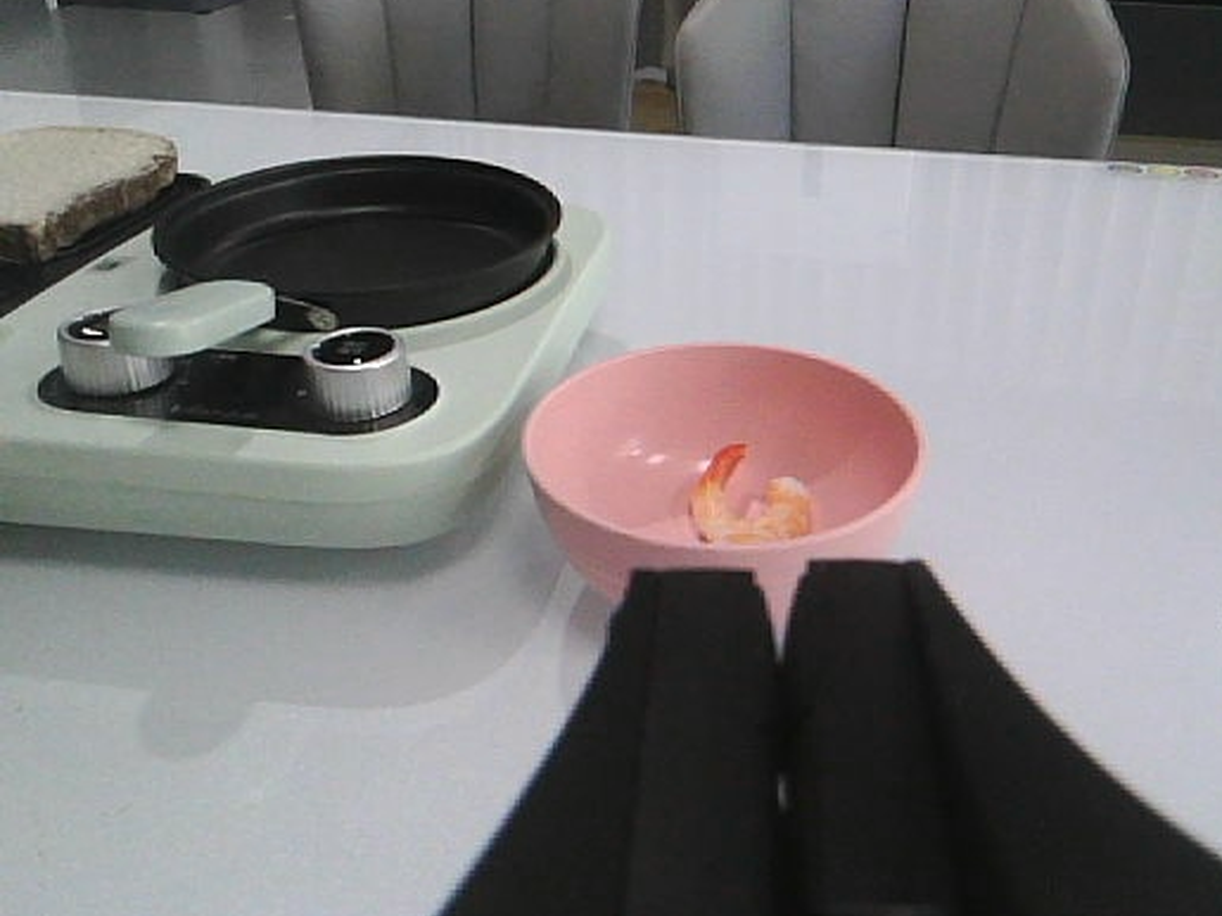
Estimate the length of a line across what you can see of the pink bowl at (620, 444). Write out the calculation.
True size ≈ 12.1 cm
Edge pixels: (526, 446), (905, 507)
Apparent size = √((905 − 526)² + (507 − 446)²) = 384 px
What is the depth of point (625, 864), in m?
0.075
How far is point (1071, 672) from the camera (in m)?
0.377
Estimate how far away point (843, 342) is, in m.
0.586
